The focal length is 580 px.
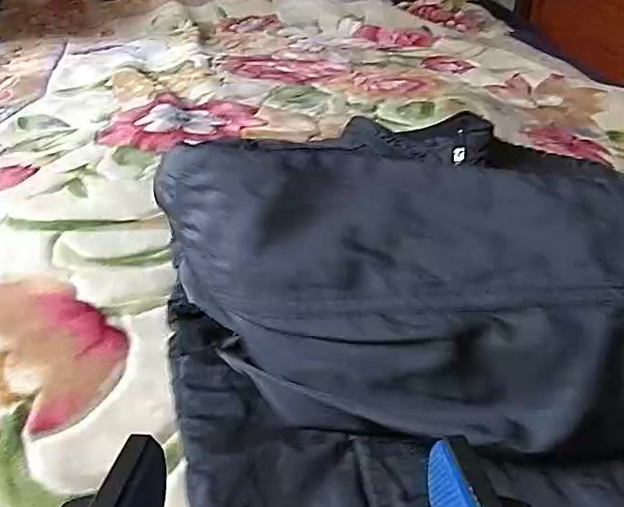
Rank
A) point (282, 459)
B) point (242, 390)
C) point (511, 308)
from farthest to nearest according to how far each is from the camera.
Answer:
1. point (242, 390)
2. point (282, 459)
3. point (511, 308)

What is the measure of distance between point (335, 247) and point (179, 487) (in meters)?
0.133

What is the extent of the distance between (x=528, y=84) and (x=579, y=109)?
5.42 inches

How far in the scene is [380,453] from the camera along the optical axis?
0.259 meters

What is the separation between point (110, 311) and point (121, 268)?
0.051 meters

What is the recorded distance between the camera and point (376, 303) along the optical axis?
0.231 metres

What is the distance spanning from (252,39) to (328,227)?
39.78 inches

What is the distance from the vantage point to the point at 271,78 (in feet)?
2.888

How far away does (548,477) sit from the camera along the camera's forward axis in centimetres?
24.8

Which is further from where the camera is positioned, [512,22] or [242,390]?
[512,22]

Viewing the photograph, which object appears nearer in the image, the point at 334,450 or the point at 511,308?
the point at 511,308

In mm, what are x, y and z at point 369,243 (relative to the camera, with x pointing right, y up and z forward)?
(24, 4, 239)

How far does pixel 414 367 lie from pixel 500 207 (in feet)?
0.254

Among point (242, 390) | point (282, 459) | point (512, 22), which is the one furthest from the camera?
point (512, 22)

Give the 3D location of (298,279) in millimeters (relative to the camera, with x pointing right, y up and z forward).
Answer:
(-6, -11, 242)

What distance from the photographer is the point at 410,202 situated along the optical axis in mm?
245

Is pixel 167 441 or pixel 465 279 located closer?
pixel 465 279

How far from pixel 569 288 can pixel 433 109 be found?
1.977 feet

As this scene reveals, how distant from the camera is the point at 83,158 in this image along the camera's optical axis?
57.8 centimetres

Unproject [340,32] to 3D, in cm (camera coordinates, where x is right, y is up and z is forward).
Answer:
(6.5, 49.6, 123.0)

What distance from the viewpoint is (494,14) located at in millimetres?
1538

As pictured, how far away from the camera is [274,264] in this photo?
9.63 inches

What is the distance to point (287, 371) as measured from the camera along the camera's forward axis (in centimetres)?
25.1
